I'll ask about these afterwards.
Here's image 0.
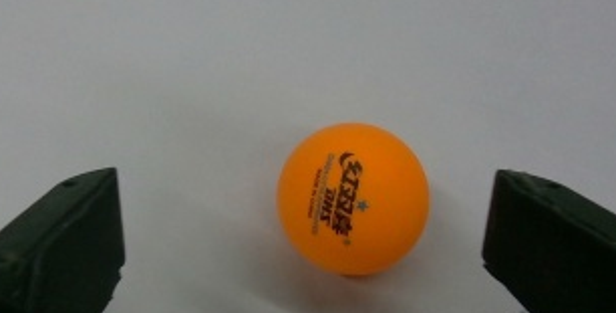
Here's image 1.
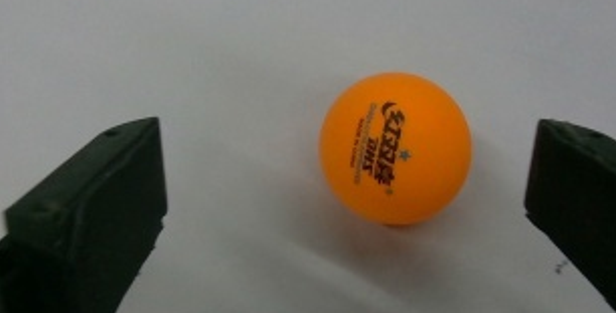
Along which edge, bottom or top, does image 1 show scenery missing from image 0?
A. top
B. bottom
B
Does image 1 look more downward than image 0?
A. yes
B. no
A
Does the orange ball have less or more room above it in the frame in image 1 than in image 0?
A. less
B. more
A
